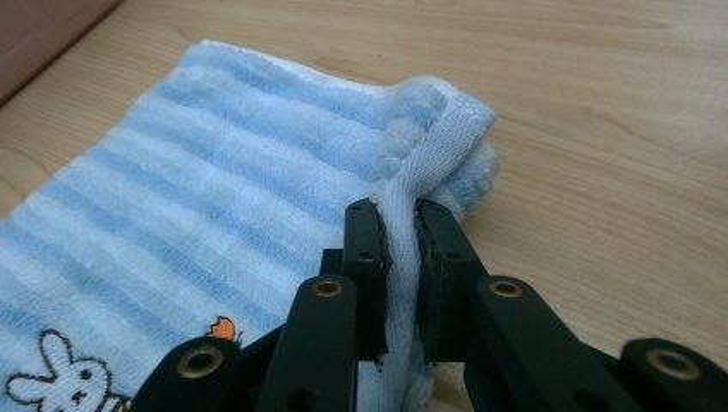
[request] What's the camera depth reading for the towel at column 284, row 172? Use a full sentence.
[reply] The range from the camera to the towel at column 284, row 172 is 10.7 cm.
[request] What distance is the point at column 603, row 290 from the camera at? Use a full sentence.
[reply] The distance between the camera and the point at column 603, row 290 comes out to 10.9 cm.
[request] In terms of depth, which comes first from the camera: the point at column 402, row 366 or the point at column 225, row 141? Use a full sentence.
[reply] Of the point at column 402, row 366 and the point at column 225, row 141, nearest the camera position is the point at column 402, row 366.
[request] Hey, which is nearer the camera, the point at column 479, row 280 or the point at column 50, row 254? Use a full sentence.
[reply] Of the point at column 479, row 280 and the point at column 50, row 254, the lower depth value goes to the point at column 479, row 280.
[request] depth from camera for the point at column 55, row 387
Use a full sentence.
[reply] The point at column 55, row 387 is at a depth of 8.5 cm.
[request] Checking: how far is the point at column 62, row 318 from my camera right now? Use a full sentence.
[reply] The scene depth at the point at column 62, row 318 is 9.0 cm.
